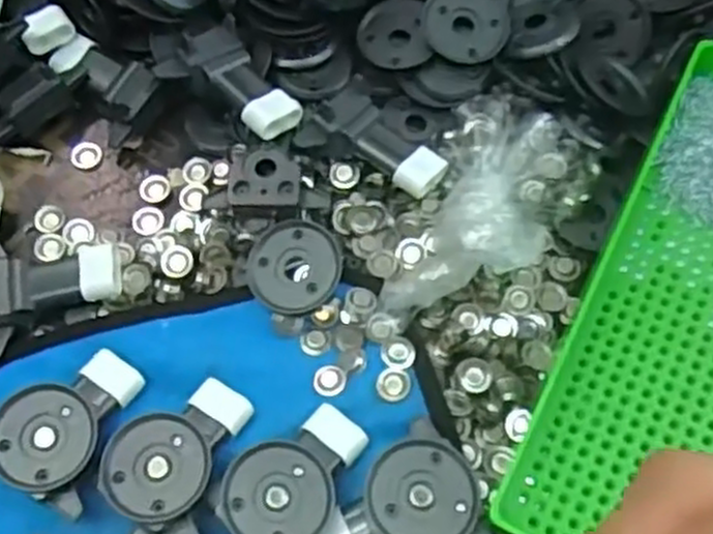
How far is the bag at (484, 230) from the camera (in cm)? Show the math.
Endpoints: (508, 95), (396, 334)
Real size ~ 11.9 cm
Size in pixels = sqrt((508 - 396)**2 + (334 - 95)**2) = 264 px
Focal length ~ 830 px
Distance from the camera = focal length * real size / size in pixels = 830 * 11.9 / 264 = 37.4 cm
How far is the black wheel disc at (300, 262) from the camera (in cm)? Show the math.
Endpoints: (245, 268), (342, 268)
Real size ~ 4.4 cm
Size in pixels = 342 - 245 = 97 px
Distance from the camera = focal length * real size / size in pixels = 830 * 4.4 / 97 = 37.6 cm
